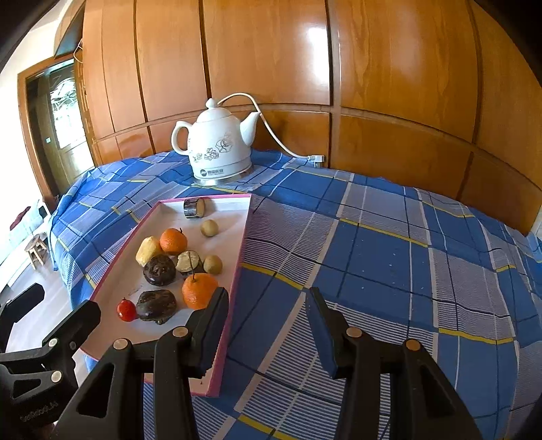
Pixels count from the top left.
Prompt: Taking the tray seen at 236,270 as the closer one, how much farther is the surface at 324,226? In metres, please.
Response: 0.098 meters

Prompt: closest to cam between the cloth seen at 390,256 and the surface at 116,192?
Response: the cloth seen at 390,256

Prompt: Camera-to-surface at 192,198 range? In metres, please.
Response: 0.344 meters

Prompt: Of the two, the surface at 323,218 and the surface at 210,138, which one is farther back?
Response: the surface at 210,138

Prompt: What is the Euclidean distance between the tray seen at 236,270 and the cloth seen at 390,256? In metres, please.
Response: 0.217 meters

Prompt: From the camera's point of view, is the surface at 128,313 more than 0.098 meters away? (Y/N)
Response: Y

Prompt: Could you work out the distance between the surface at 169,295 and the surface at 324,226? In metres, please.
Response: 0.242 meters

